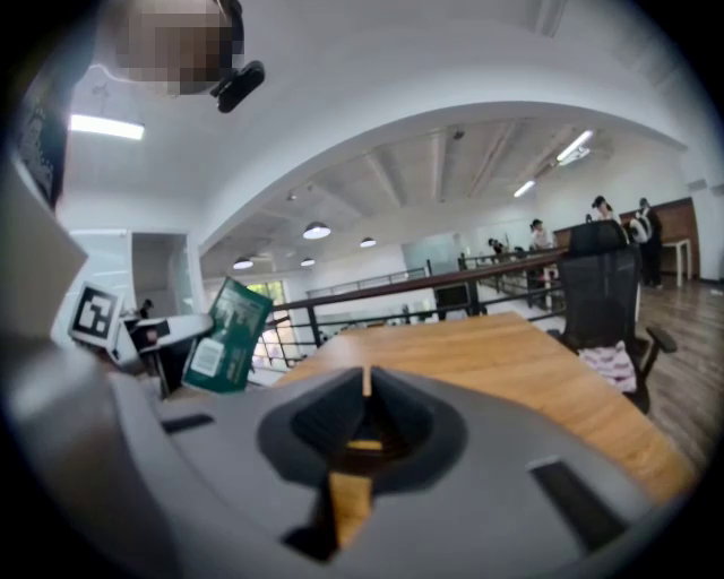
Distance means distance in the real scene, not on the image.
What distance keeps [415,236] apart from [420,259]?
899 millimetres

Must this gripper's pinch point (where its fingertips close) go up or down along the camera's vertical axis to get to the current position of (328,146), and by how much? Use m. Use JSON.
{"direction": "up", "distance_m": 1.148}

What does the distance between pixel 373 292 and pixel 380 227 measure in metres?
5.860

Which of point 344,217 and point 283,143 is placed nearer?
point 283,143

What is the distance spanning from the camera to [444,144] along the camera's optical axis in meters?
2.725

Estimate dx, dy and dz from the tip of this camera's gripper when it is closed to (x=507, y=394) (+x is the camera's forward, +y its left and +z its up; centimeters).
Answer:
(17.4, -32.6, -19.9)

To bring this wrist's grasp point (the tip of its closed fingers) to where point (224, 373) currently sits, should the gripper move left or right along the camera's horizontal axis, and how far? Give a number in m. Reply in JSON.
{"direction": "left", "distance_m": 0.174}

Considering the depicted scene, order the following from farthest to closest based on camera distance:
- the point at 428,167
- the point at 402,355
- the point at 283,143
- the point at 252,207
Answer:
1. the point at 428,167
2. the point at 252,207
3. the point at 283,143
4. the point at 402,355

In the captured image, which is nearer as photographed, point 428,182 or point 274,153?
point 274,153

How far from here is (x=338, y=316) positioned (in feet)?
23.518

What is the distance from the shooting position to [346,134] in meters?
1.062

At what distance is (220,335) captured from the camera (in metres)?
0.173

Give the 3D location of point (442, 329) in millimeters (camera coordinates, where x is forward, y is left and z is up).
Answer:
(738, -350, -214)

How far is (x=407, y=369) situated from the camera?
0.502m

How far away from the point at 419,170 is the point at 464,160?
1209 mm

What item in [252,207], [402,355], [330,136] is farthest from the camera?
[252,207]

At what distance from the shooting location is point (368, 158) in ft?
10.739

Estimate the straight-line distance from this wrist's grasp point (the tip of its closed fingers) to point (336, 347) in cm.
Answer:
76.0

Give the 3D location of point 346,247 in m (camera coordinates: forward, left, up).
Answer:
(7.012, 0.873, 1.544)

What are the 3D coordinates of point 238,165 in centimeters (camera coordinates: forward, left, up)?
(158.0, 163.6, 149.6)

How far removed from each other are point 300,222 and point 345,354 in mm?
5729

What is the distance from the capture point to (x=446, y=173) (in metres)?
4.064

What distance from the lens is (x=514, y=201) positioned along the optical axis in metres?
4.791

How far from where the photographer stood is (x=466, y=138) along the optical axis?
8.550ft

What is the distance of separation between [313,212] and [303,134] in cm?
409.6

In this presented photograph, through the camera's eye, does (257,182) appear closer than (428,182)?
Yes

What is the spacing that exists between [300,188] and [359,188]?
5.353 feet
